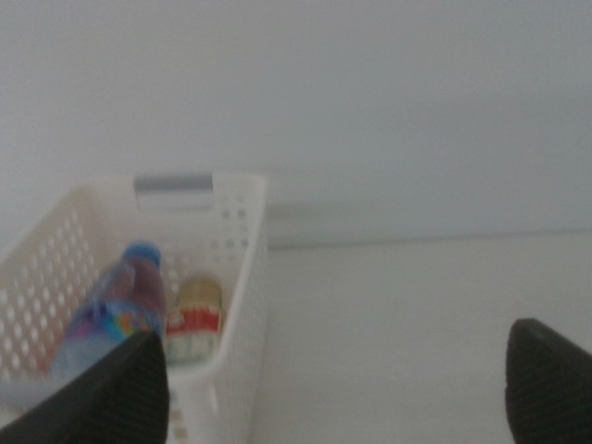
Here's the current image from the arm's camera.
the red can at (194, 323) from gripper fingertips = 0.354 m
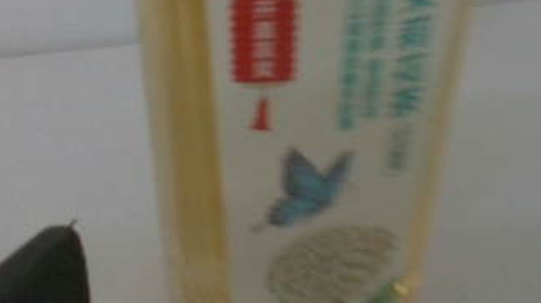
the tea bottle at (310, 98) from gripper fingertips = 0.030 m
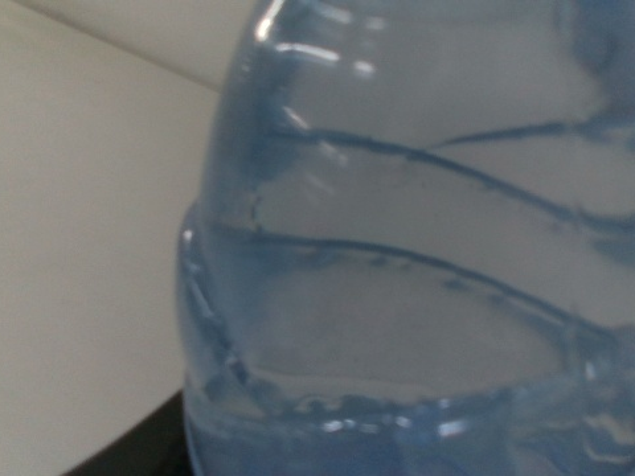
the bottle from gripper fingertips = 0.144 m
